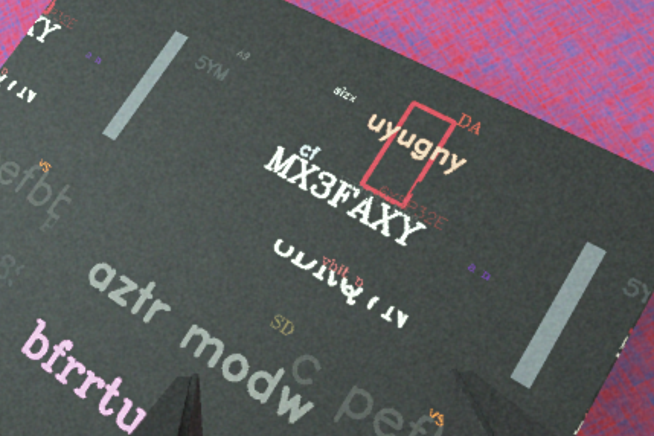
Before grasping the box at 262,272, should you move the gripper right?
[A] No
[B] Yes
A
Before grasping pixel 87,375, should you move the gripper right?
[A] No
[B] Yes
A
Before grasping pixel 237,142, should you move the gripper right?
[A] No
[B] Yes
A
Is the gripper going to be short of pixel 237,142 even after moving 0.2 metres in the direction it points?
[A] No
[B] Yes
A
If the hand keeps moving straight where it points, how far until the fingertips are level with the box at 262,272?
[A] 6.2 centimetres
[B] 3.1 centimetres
A
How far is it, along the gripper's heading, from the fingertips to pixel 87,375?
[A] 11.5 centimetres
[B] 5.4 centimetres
B
